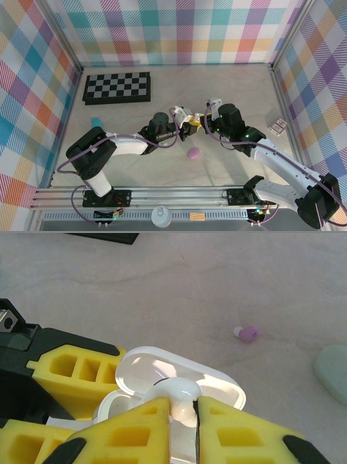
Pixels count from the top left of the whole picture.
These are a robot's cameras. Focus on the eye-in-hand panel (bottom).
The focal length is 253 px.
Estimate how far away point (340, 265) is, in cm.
32.3
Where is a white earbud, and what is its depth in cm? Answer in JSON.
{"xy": [184, 391], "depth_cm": 9.1}
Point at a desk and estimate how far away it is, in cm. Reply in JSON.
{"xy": [285, 245], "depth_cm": 35.8}
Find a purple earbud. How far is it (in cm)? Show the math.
Pixel: (246, 333)
Opposite edges: (234, 335), (258, 333)
Size in pixels = sqrt((258 - 234)^2 + (335 - 333)^2) = 24 px
Real size: about 2.7 cm
Depth = focal length * real size / size in pixels = 253 * 2.7 / 24 = 28.5 cm
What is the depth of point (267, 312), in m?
0.31
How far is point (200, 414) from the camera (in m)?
0.08
